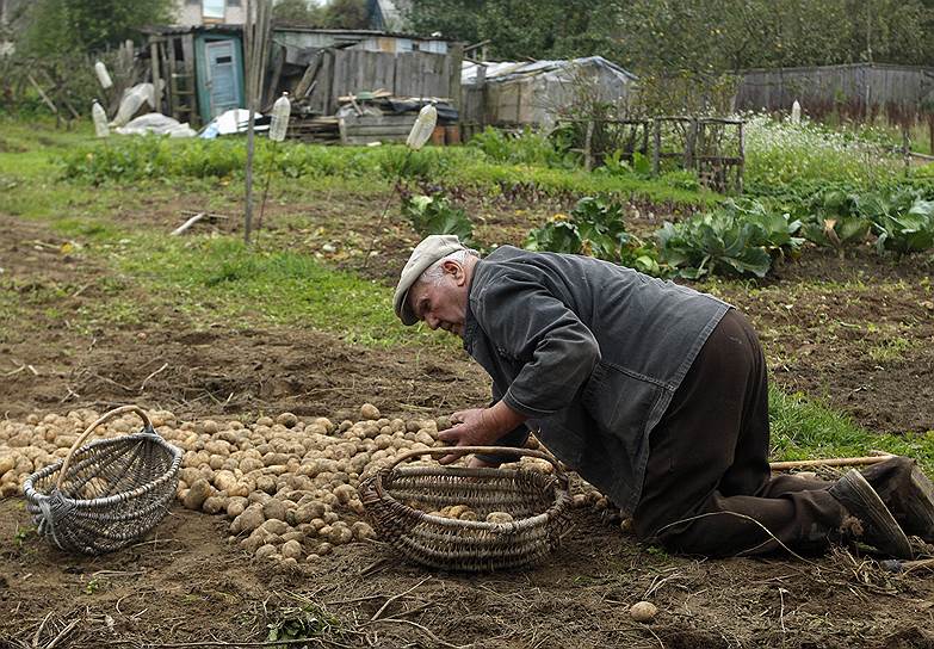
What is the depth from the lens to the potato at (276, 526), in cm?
398.5
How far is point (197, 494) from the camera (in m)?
4.375
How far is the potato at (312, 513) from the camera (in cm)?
411.3
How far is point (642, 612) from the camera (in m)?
3.303
